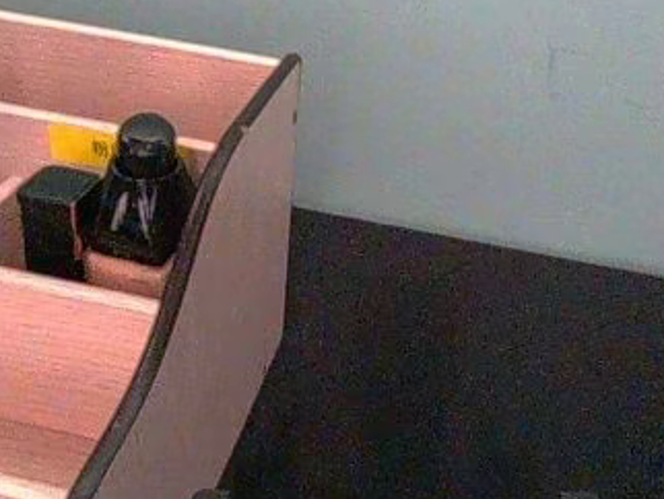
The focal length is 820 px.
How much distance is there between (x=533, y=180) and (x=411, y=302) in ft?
0.330

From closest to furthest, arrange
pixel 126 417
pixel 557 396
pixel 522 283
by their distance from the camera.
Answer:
pixel 126 417
pixel 557 396
pixel 522 283

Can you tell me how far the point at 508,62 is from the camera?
413mm

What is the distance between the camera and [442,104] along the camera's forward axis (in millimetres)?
432

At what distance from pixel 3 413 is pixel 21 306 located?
0.167ft

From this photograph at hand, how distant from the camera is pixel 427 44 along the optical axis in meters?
0.417

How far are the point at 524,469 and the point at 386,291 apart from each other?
12.4 cm

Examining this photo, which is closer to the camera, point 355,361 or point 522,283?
point 355,361

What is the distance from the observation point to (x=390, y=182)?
465 mm

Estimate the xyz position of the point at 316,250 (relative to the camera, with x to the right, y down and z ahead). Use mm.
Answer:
(-8, 1, 445)

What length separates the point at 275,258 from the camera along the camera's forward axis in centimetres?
33.2

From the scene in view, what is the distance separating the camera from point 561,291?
0.431 meters

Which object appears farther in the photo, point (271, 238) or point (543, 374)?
point (543, 374)

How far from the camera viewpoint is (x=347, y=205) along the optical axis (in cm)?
47.9

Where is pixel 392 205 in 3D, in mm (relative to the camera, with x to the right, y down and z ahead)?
(36, -26, 473)

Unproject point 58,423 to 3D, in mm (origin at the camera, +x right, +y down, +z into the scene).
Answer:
(-88, 56, 263)

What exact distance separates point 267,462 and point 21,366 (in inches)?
4.34

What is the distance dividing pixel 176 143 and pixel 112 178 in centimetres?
3.3

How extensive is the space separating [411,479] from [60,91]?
0.209 meters

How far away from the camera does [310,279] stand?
42.4 centimetres

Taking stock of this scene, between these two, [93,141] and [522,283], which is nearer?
[93,141]

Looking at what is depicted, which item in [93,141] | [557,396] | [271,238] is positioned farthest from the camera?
[557,396]

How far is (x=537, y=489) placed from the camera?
1.054 ft
